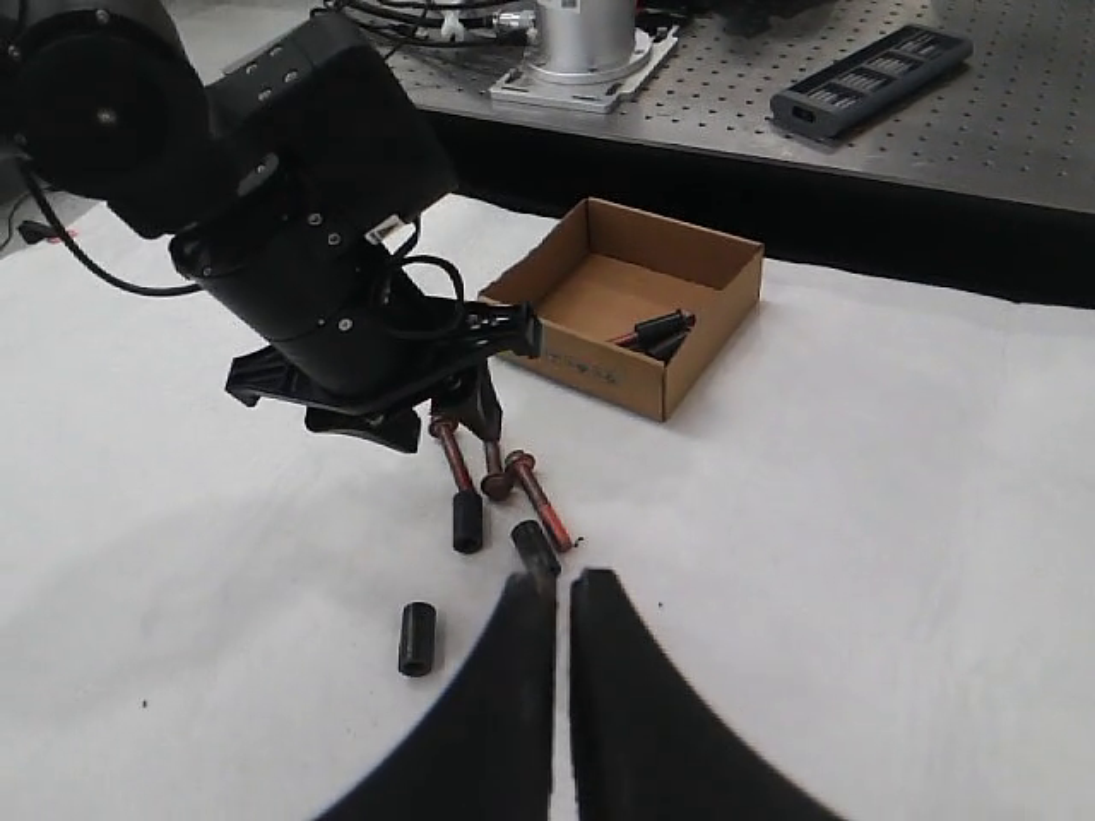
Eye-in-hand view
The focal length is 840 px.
Query: I need the width of the open cardboard box @ x=591, y=363.
(A) 16.1 centimeters (B) 35.4 centimeters (C) 52.5 centimeters (D) 23.8 centimeters
Result: (A) 16.1 centimeters
Query: Tell me how far into the scene the open cardboard box @ x=591, y=363 sits, measured from the camera.
(A) 31.8 centimeters (B) 54.1 centimeters
Result: (B) 54.1 centimeters
Query: In terms of distance to the camera, which is greater: the sleeved bolt @ x=659, y=330 or the white-covered table @ x=890, y=481?
(A) the sleeved bolt (B) the white-covered table
Result: (A) the sleeved bolt
